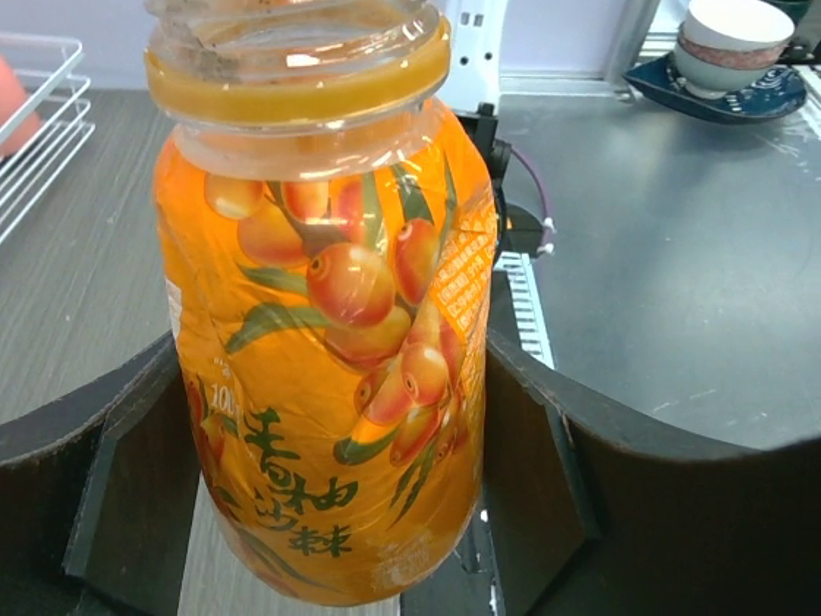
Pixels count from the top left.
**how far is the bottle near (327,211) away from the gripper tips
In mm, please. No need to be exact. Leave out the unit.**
76

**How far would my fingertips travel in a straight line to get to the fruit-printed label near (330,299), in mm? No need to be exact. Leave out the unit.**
70

